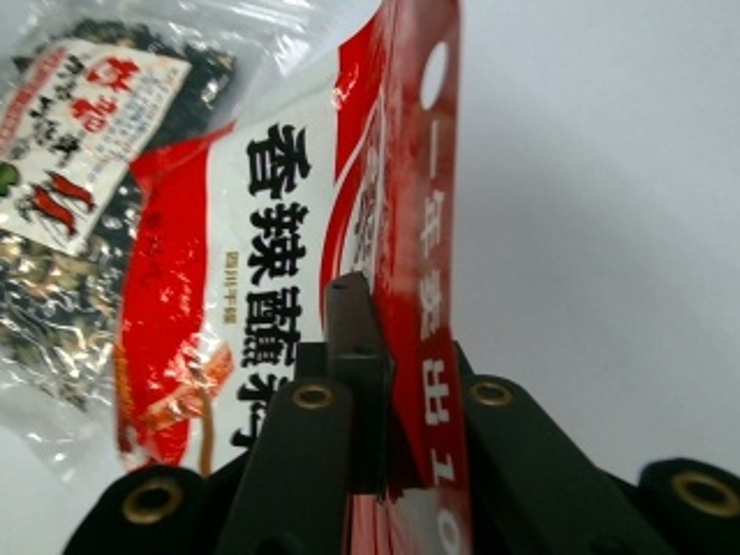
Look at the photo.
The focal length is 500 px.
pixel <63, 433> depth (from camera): 0.215 m
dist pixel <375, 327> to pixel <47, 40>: 0.317 m
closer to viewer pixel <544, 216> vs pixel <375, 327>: Pixel <375, 327>
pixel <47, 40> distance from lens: 0.286 m
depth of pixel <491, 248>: 0.219 m
